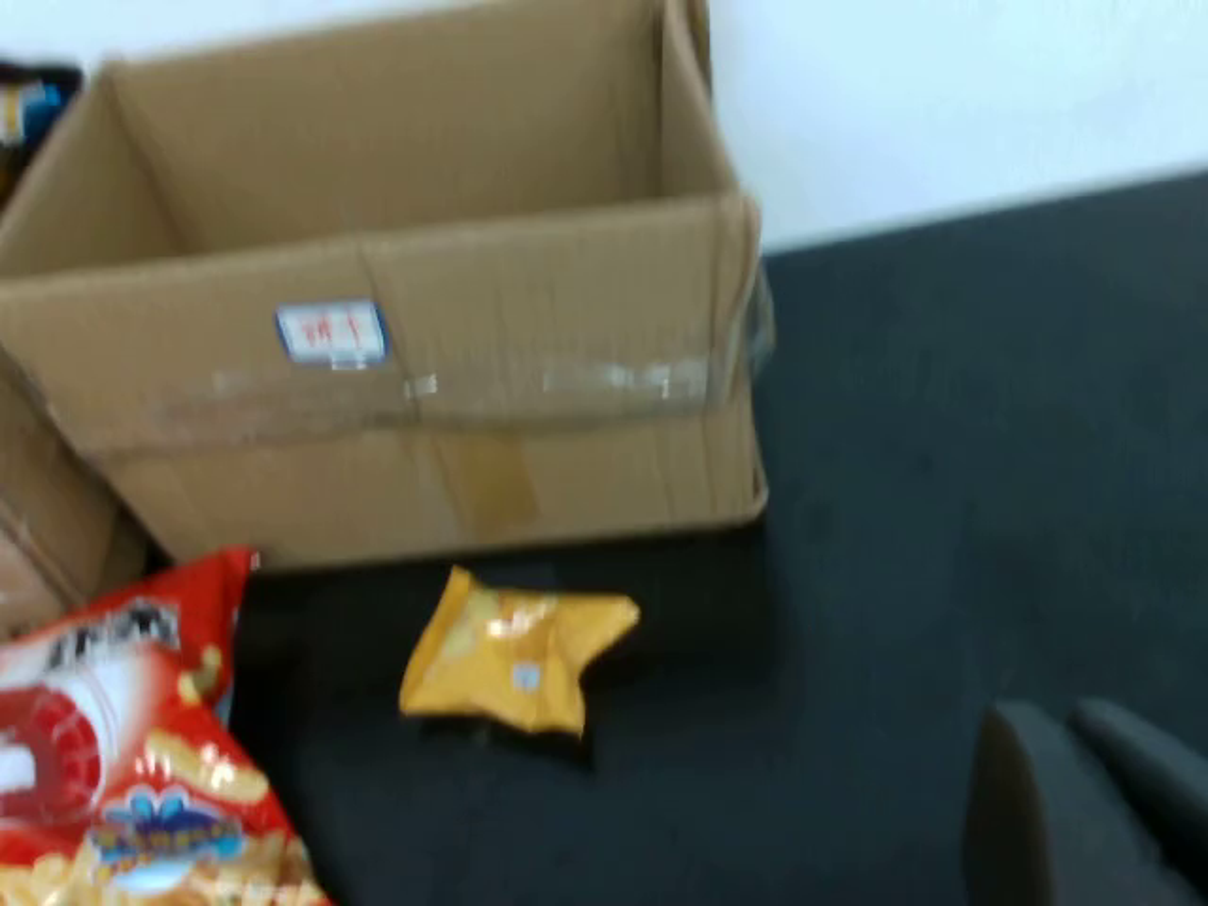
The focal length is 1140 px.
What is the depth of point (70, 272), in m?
0.481
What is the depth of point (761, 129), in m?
0.624
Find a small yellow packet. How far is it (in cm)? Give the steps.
Location: (501, 652)
Opposite edges: (508, 723), (530, 593)
Size in pixels = √((530 − 508)² + (723 − 593)²) = 132 px
True size ≈ 5.7 cm
Distance = focal length × true size ÷ size in pixels = 1140 × 5.7 ÷ 132 = 49.2 cm
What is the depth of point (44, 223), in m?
0.465
